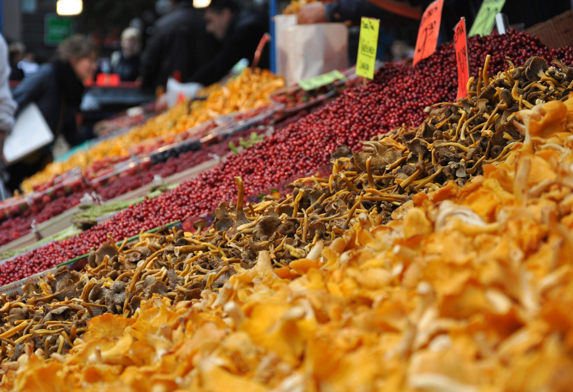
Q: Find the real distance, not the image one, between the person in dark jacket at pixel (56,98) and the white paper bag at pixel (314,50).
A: 1.60 metres
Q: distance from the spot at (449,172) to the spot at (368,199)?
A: 0.19 metres
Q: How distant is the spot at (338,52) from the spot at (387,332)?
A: 1.65 metres
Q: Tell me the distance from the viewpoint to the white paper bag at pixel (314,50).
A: 2.90 metres
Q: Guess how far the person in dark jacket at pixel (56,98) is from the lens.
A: 3.98 metres
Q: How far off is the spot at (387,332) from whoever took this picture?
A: 1.45 metres
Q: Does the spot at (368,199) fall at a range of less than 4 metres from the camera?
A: Yes
